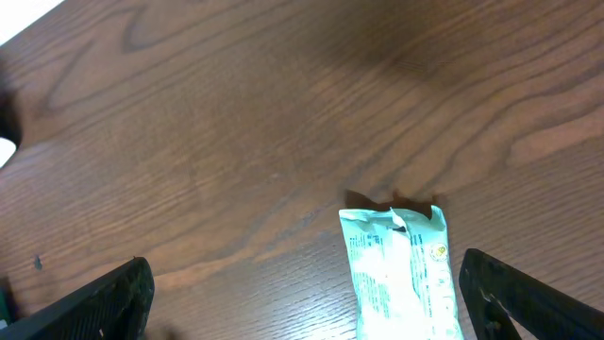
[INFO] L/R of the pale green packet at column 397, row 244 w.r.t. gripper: Right.
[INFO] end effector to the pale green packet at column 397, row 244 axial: 10.5 cm.
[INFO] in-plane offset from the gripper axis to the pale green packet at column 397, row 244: Right: 7.0 cm, then down: 6.8 cm.
